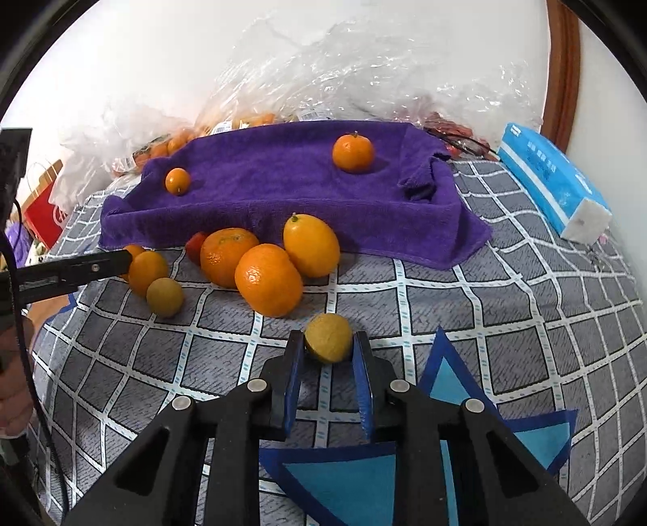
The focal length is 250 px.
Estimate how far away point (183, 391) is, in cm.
10.9
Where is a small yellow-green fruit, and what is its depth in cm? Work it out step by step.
Position in the image: (328, 338)
Edges: (328, 313), (328, 363)
Span in pixels = 363 - 313 = 50 px
Physical span: about 2.4 cm
Depth = focal length * physical span / span in pixels = 250 * 2.4 / 50 = 12.0 cm
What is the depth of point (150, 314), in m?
0.15
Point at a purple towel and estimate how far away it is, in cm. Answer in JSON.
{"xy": [283, 190], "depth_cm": 22.5}
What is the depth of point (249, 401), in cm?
6.5
